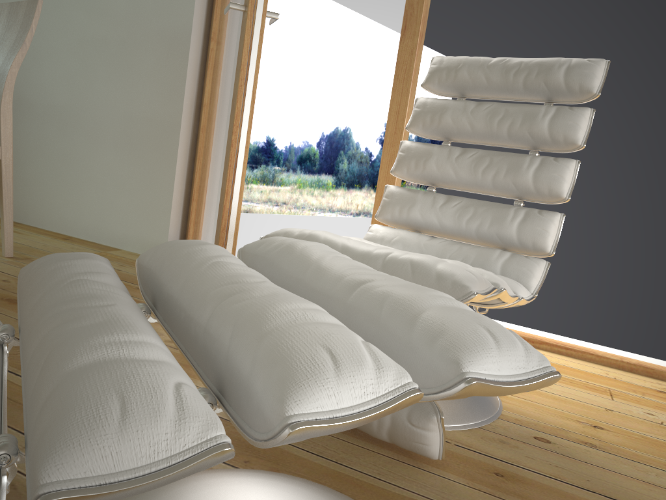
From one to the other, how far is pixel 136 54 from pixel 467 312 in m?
2.54

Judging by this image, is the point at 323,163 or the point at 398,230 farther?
the point at 323,163

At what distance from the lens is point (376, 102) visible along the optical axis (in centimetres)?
2429

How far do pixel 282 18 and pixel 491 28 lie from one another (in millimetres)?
18620

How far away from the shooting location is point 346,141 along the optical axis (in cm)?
2328

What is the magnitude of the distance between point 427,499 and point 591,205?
1392 mm

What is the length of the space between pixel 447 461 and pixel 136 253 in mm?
2005

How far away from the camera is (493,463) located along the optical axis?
3.91ft

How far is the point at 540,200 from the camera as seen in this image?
5.36 ft

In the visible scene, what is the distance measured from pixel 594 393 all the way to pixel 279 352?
1543mm

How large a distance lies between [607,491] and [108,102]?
259 centimetres

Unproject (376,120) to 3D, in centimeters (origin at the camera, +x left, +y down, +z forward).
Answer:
(-187, -478, 2453)

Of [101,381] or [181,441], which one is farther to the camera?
[101,381]

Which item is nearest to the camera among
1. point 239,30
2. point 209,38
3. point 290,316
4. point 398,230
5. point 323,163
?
point 290,316

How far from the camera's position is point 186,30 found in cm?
258

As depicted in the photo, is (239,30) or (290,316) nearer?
(290,316)

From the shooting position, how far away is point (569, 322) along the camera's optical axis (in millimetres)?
2096

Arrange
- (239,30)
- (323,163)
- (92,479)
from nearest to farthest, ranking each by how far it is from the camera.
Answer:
(92,479) → (239,30) → (323,163)

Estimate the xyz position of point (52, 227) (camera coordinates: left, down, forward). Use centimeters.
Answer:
(146, -3, 300)

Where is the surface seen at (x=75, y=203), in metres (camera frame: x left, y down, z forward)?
(1.31, -0.15, 2.92)

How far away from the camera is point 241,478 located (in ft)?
2.98

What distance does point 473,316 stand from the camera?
57 centimetres

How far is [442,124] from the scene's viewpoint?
1815 millimetres
